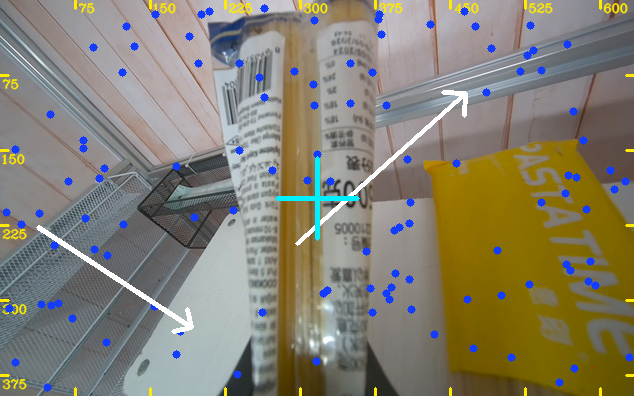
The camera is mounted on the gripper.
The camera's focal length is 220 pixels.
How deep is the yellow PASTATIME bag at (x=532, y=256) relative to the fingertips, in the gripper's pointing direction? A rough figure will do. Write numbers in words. Twenty-three millimetres
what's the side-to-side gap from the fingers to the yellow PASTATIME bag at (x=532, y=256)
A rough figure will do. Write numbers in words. Right one hundred eighteen millimetres
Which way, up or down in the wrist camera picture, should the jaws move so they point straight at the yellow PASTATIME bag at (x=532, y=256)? Up
